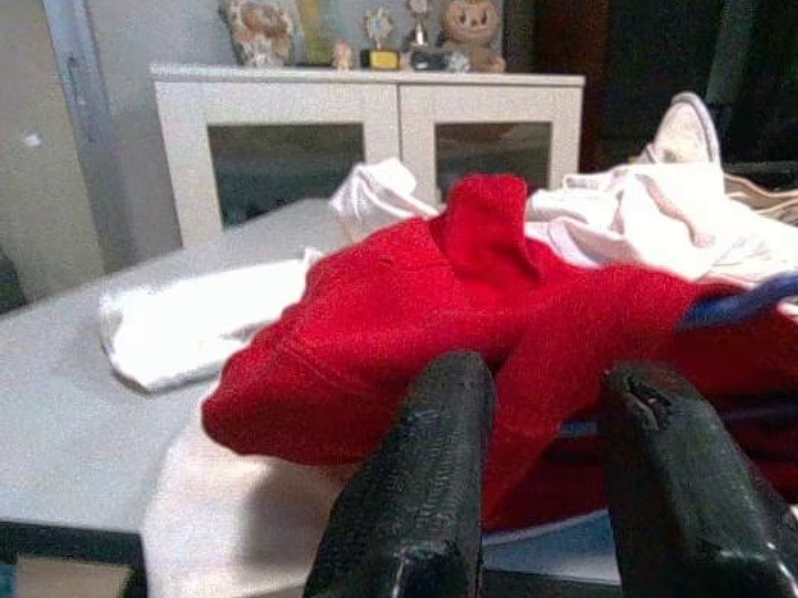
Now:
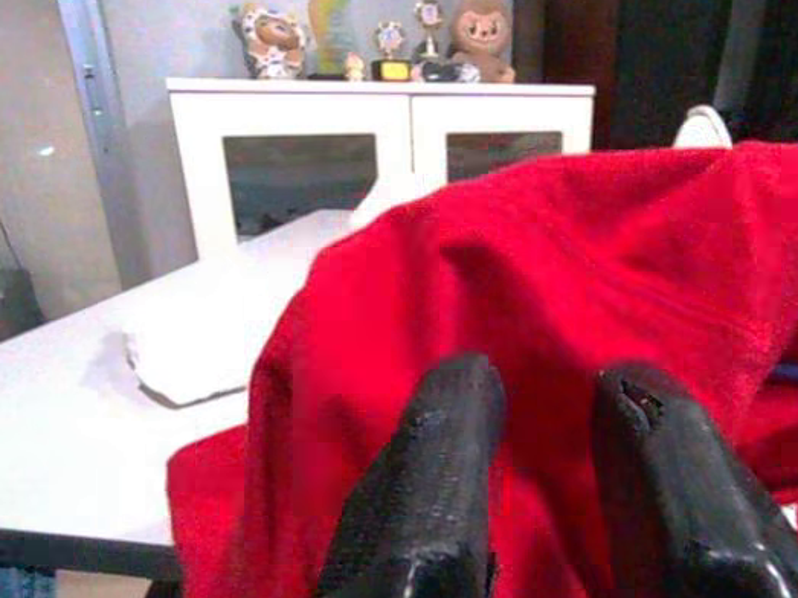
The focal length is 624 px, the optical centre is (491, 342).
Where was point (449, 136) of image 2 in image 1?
[437, 126]
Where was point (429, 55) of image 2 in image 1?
[418, 44]
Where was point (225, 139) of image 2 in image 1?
[210, 127]
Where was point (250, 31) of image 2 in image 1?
[237, 18]
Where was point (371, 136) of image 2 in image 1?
[359, 125]
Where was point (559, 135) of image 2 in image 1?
[548, 125]
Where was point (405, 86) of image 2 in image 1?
[393, 74]
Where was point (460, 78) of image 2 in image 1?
[449, 67]
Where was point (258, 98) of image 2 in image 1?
[245, 86]
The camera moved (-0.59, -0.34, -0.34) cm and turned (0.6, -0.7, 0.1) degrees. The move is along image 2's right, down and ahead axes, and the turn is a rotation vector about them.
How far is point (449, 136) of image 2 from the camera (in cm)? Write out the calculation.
Same point in image 1: (437, 126)
Lens distortion: small
Without the rotation = (437, 126) rotated by (-0.6, 0.7, -0.1) degrees = (444, 134)
Shift in x = 444 - 449 = -5 px, too small to triangulate
Estimated depth ≈ 110.3 cm
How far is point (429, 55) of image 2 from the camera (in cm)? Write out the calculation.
Same point in image 1: (418, 44)
Lens distortion: small
Without the rotation = (418, 44) rotated by (-0.6, 0.7, -0.1) degrees = (426, 53)
Shift in x = 426 - 429 = -3 px, too small to triangulate
Estimated depth ≈ 133.2 cm
